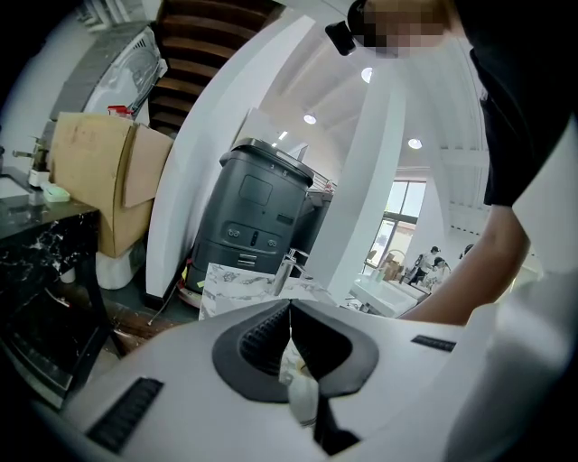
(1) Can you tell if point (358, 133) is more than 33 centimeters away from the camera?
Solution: yep
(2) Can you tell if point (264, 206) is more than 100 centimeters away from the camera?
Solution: nope
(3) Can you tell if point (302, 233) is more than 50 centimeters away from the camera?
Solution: yep
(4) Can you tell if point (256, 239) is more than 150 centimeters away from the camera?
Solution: nope
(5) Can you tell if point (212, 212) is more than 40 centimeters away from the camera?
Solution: yep
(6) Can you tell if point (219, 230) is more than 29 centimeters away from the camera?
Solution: yep
